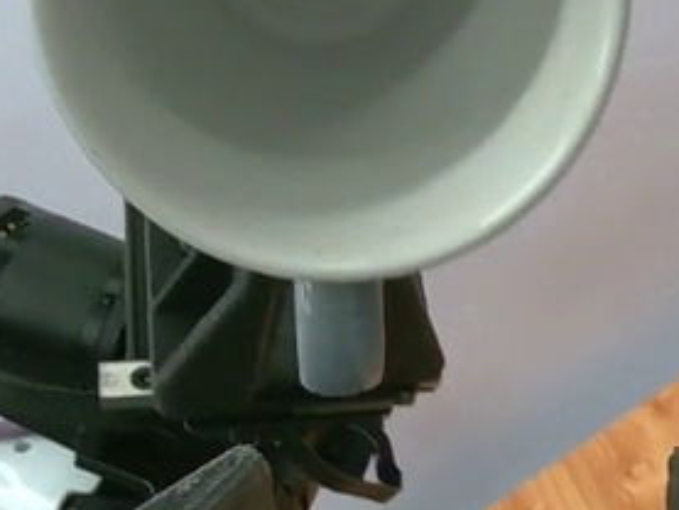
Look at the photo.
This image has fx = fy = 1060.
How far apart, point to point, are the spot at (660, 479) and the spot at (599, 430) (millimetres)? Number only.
137
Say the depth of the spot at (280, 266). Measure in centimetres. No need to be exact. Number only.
14
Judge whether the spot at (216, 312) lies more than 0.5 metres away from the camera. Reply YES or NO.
NO
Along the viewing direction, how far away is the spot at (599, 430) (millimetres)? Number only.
800
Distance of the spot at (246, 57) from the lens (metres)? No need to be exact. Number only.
0.16
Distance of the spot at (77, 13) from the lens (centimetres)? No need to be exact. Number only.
13
